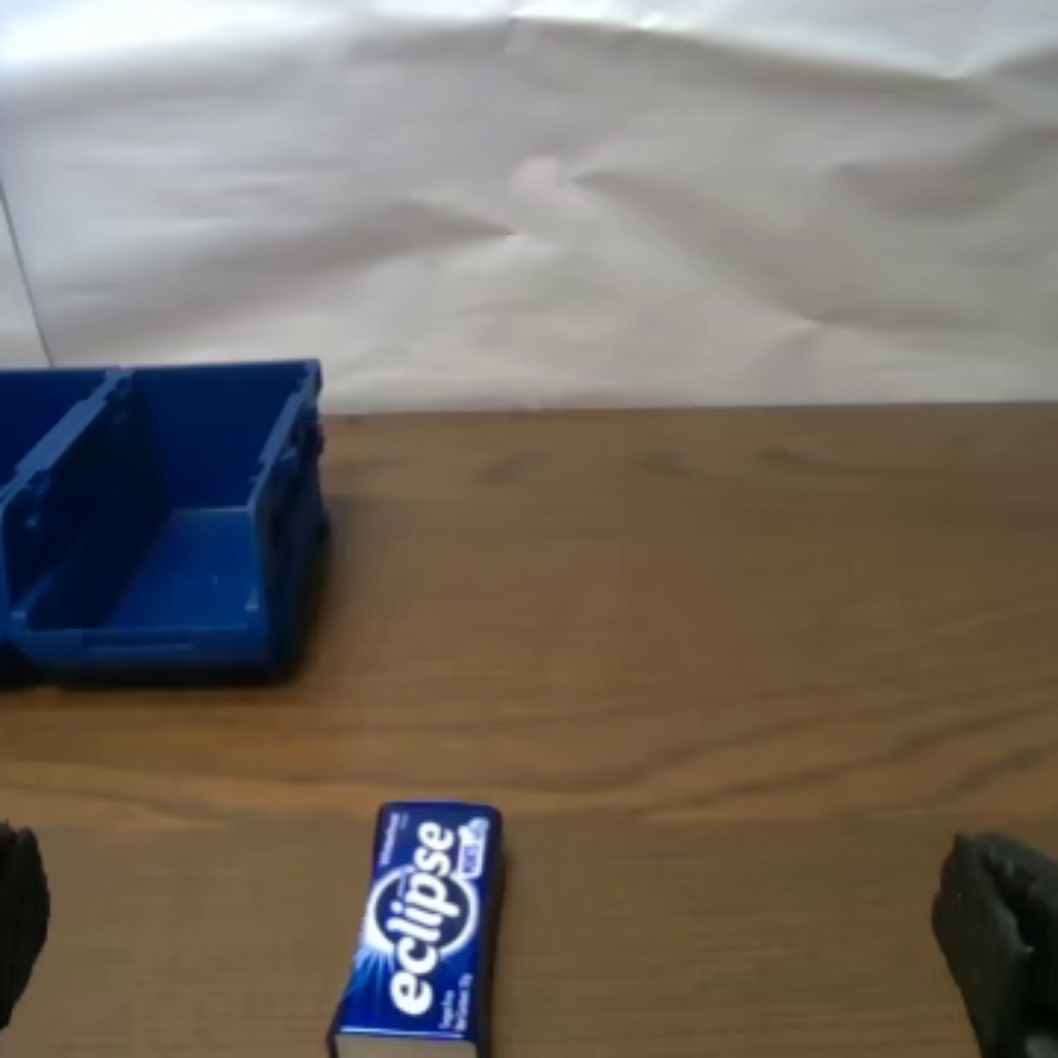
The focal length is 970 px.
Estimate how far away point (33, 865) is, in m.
0.096
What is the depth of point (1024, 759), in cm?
34.4
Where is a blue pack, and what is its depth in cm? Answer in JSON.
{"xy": [418, 988], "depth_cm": 24.8}
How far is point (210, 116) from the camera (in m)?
0.517
